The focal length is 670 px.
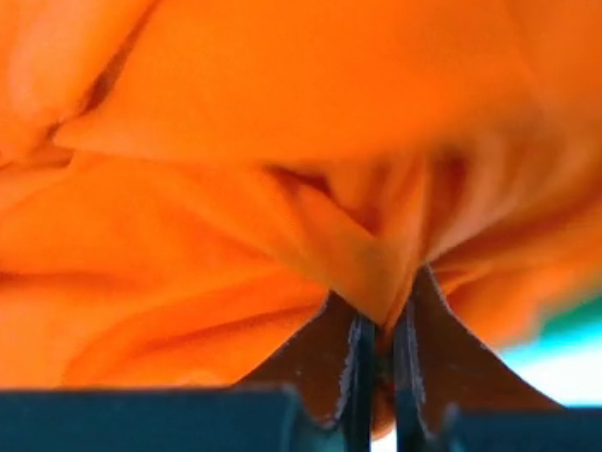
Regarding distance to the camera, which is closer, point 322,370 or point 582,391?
point 322,370

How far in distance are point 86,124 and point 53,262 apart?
34mm

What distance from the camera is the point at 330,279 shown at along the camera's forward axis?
0.122 meters

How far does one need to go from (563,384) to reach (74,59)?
22.1 cm

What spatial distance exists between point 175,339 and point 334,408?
81 mm

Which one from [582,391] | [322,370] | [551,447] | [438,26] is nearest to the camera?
[551,447]

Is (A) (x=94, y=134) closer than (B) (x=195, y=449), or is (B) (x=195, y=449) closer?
(B) (x=195, y=449)

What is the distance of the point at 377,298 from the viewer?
113 mm

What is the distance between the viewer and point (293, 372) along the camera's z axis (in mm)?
87

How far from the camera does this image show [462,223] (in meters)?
0.135

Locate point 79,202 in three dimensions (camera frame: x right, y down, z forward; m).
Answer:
(-0.049, -0.005, 0.156)

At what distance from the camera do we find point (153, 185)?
148mm

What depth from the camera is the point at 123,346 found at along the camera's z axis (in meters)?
0.151

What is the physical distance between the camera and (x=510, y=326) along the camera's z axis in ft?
0.543

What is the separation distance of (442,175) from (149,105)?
0.062 meters

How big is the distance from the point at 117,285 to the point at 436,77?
82 millimetres

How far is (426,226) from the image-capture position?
0.432 feet

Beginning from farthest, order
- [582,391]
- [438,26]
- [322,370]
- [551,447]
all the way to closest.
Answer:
[582,391] → [438,26] → [322,370] → [551,447]

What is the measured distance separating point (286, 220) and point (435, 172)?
32 millimetres

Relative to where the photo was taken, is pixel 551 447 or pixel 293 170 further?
pixel 293 170

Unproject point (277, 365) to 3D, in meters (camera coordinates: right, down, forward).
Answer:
(-0.003, 0.018, 0.090)

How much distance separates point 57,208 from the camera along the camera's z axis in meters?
0.159

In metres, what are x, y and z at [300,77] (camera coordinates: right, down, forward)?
(0.000, -0.030, 0.136)
